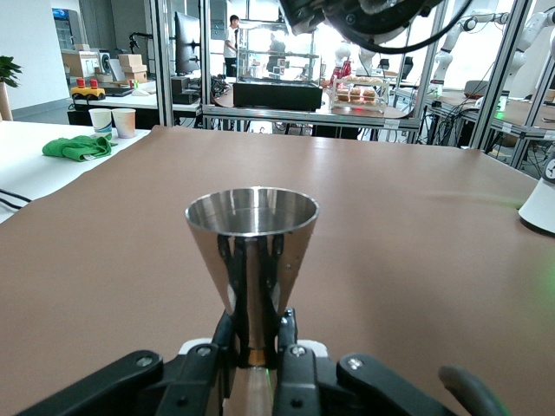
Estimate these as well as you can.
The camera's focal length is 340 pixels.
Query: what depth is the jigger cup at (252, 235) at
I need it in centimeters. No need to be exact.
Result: 10 centimeters.
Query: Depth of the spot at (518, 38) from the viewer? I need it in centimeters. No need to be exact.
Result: 111 centimeters.
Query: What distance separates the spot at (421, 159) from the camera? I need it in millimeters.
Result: 1071 millimeters.
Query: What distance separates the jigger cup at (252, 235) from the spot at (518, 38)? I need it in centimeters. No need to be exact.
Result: 141 centimeters.
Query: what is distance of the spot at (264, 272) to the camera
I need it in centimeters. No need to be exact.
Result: 11 centimeters.
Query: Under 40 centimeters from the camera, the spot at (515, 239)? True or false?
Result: False.
